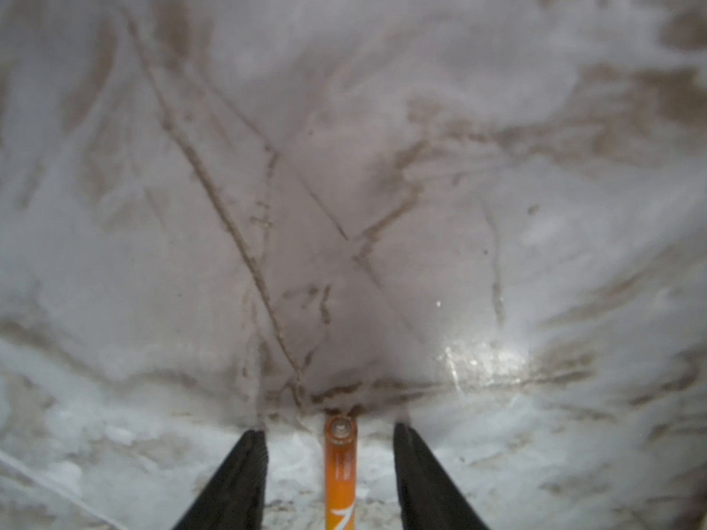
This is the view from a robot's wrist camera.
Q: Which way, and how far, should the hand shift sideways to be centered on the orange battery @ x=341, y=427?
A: 0.1 inches right, roughly.
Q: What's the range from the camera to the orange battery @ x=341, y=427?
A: Estimated at 3.5 inches.
